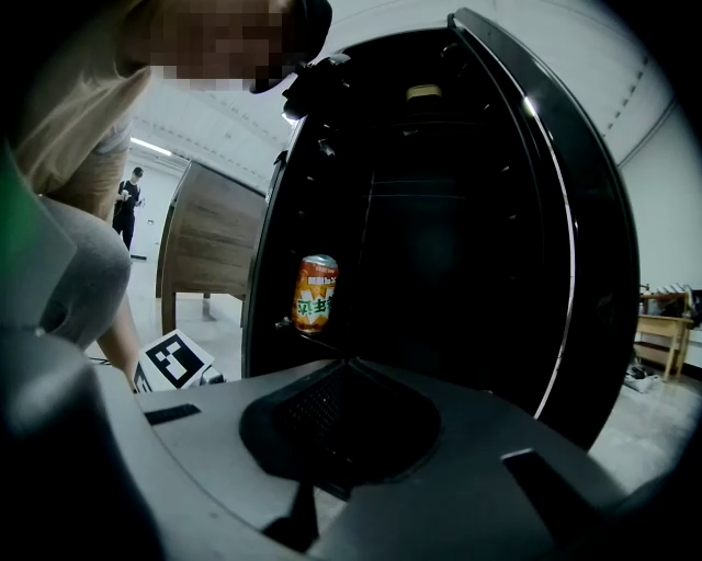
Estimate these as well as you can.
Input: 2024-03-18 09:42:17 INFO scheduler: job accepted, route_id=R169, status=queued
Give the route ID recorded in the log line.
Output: The route ID is R169.
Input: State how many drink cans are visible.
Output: One can
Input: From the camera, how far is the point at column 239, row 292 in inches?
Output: 28
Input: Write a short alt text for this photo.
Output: A wide-angle gripper view of an orange can inside a dark, open compartment, with a person leaning in at the left.
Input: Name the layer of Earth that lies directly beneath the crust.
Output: The mantle
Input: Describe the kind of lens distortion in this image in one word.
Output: Fisheye
